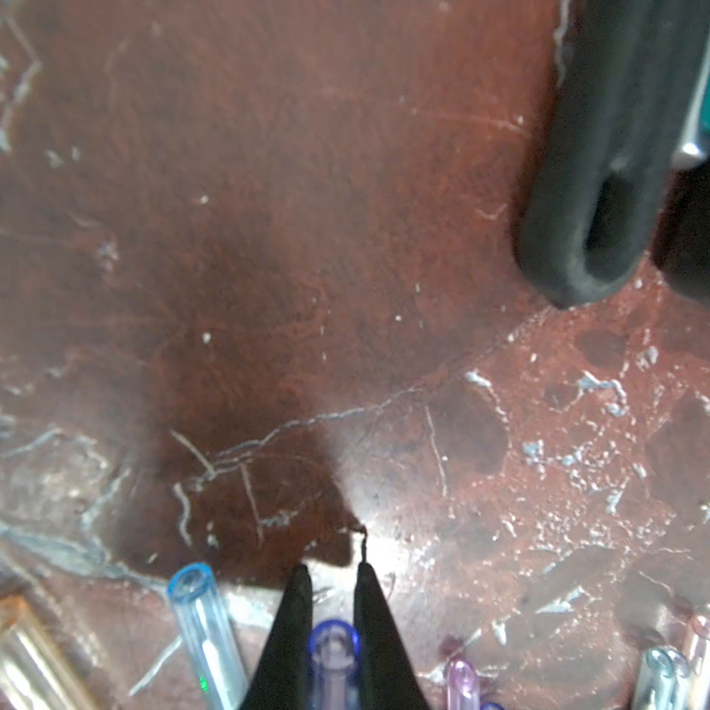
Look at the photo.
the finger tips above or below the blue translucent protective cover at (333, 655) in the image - above
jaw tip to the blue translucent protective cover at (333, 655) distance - 1.5 cm
